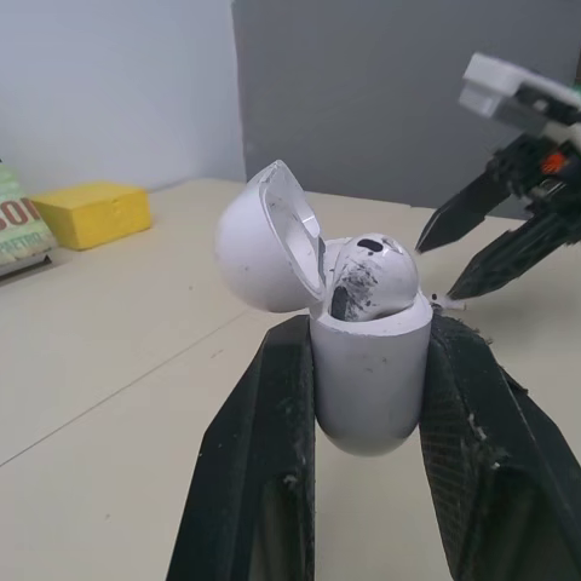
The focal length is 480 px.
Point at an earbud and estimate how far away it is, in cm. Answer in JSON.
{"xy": [377, 275], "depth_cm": 7.4}
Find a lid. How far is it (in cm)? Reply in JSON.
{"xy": [269, 245], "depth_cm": 7.3}
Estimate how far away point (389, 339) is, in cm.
7.3
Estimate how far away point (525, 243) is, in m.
0.253
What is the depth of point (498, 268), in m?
0.257
